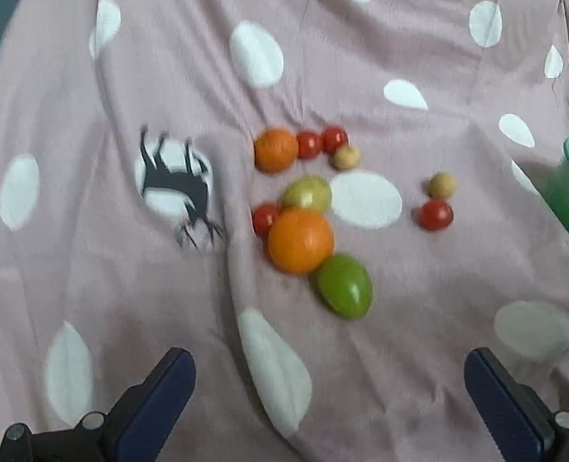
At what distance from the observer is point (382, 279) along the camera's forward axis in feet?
0.76

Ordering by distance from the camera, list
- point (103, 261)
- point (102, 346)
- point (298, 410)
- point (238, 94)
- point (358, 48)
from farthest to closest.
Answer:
point (358, 48), point (238, 94), point (103, 261), point (102, 346), point (298, 410)

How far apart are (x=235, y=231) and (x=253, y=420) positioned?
4.73 inches

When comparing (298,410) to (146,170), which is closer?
(298,410)

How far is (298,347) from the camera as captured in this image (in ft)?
0.61

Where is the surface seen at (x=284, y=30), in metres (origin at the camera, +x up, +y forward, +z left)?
(0.221, 0.314, 0.008)

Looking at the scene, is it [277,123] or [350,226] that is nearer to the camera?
[350,226]

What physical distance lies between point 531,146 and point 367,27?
0.993 feet

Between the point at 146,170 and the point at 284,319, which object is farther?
the point at 146,170

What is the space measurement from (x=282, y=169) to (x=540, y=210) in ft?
0.83

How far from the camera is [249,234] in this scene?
0.22m

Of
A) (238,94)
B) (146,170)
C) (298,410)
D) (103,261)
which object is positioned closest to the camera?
(298,410)

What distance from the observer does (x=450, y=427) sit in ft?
0.46

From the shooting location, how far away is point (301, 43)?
326 millimetres

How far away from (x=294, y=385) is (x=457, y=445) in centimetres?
10.1

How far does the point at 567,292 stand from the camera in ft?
0.64

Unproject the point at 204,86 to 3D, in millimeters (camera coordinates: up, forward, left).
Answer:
(135, 282, 79)

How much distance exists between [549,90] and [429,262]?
0.47 m

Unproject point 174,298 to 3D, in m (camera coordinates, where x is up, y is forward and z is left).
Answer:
(-0.046, 0.218, 0.079)

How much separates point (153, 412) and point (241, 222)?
0.516ft

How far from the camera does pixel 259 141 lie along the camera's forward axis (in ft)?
0.96

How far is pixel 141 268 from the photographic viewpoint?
229mm

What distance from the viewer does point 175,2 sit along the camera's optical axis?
26.2cm
